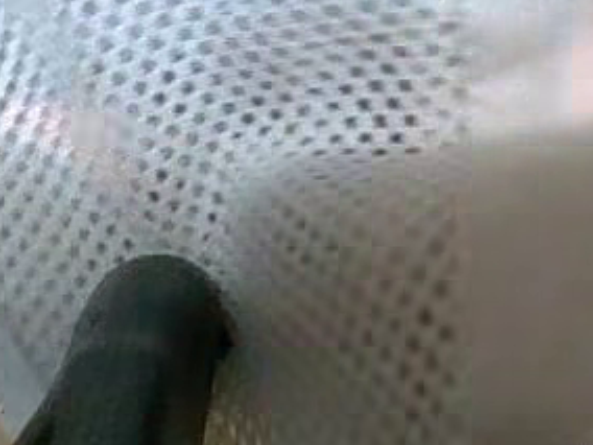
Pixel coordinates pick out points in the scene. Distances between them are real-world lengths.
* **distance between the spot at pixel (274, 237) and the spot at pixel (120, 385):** 25 mm.
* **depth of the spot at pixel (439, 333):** 75 mm.
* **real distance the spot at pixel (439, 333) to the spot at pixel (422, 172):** 15 mm.
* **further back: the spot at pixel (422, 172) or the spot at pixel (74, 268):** The spot at pixel (74, 268).
